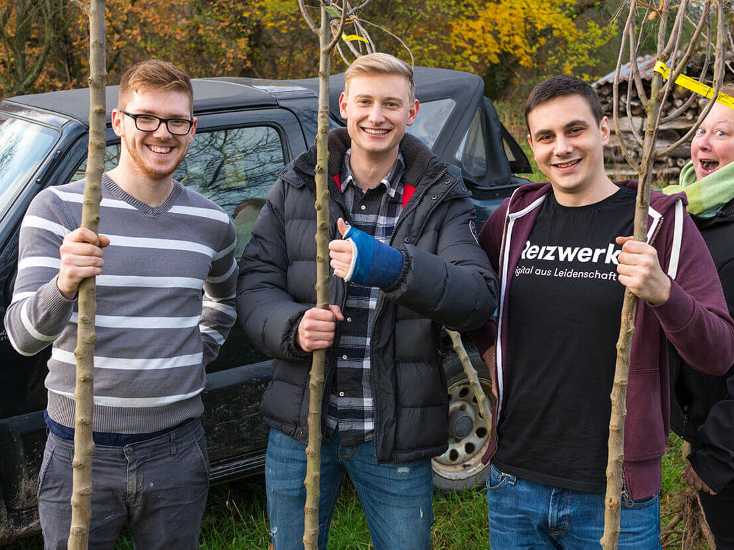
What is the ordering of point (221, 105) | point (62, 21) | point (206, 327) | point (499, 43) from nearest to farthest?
point (206, 327), point (221, 105), point (62, 21), point (499, 43)

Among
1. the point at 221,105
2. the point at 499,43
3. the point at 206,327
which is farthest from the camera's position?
the point at 499,43

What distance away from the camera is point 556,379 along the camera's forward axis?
2.10 metres

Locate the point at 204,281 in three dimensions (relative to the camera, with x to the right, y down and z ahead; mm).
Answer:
(-552, 23, 2526)

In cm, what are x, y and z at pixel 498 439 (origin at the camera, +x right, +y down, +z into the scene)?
(40, 50, 224)

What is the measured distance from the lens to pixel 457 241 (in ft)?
7.46

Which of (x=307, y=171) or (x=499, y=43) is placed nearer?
(x=307, y=171)

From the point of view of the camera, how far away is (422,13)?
53.6ft

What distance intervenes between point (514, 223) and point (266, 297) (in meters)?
0.81

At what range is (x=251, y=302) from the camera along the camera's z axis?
2.35 m

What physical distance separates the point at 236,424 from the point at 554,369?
1.88 m

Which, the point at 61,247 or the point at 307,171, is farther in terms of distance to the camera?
the point at 307,171

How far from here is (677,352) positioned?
241 cm

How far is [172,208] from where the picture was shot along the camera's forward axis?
2.38 m

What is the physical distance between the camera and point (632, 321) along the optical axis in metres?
1.64

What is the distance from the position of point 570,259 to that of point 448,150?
232 cm

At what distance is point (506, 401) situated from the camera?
7.34 feet

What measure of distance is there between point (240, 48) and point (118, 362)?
1318 cm

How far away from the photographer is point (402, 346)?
2293mm

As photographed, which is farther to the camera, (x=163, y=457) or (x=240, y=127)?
(x=240, y=127)

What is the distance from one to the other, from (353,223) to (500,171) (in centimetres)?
249

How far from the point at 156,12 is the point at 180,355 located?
40.6ft

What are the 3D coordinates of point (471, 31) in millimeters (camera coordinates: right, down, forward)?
(2374, -5531, 16696)
